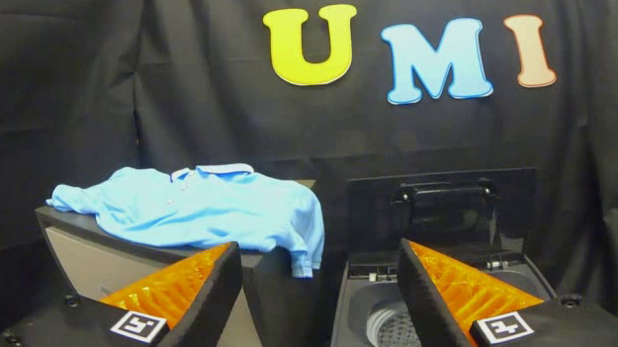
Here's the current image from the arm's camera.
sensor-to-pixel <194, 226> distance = 33.8 cm.
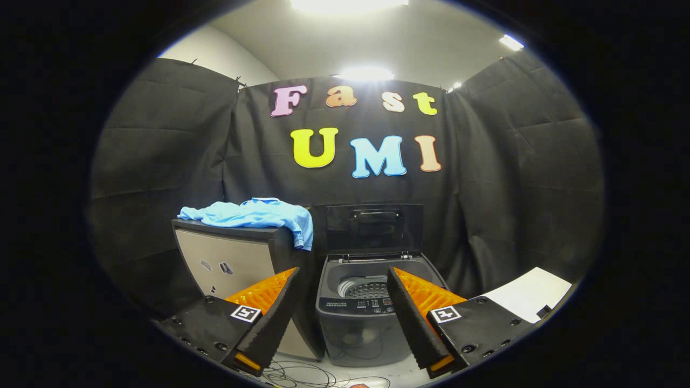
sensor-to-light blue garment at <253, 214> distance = 37.1 cm.
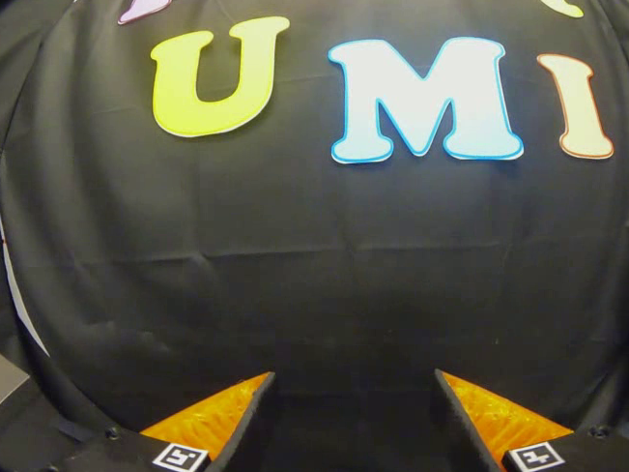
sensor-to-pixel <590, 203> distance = 46.2 cm.
